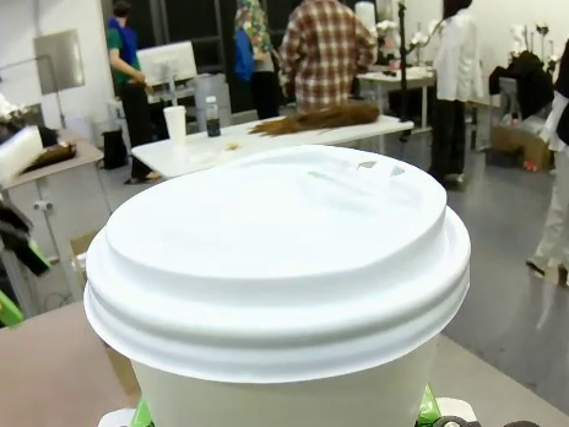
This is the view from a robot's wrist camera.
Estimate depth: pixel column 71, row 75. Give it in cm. 562.7 centimetres
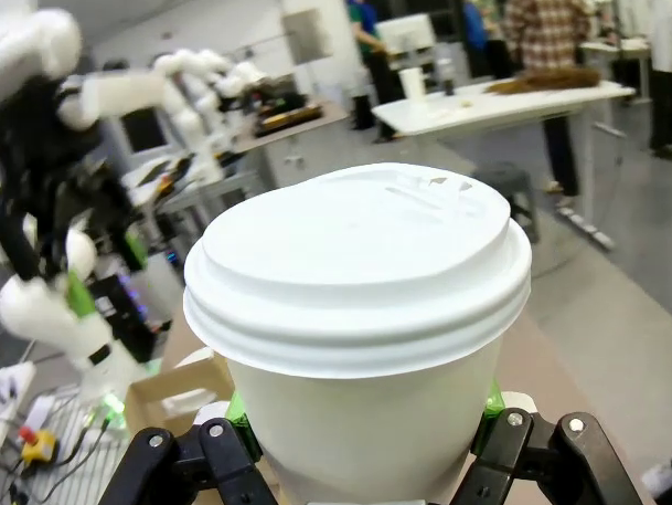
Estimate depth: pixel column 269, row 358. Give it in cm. 7.0 centimetres
